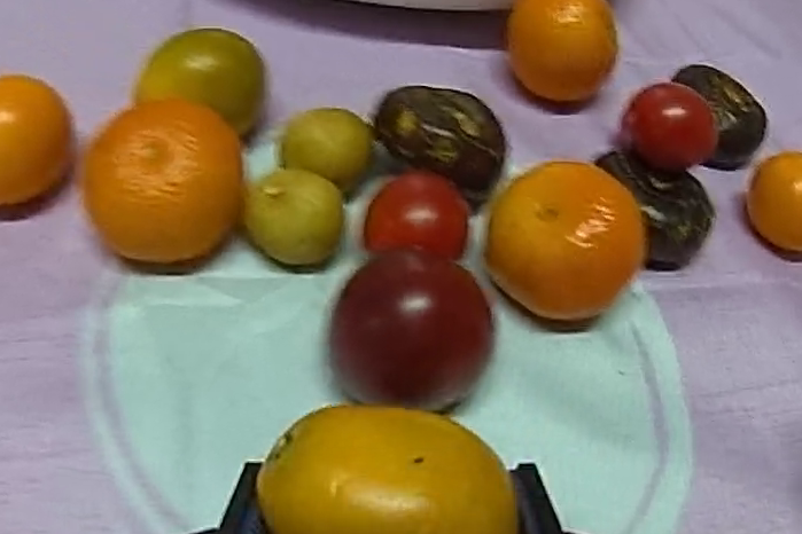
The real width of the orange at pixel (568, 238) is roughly 4.1 cm.
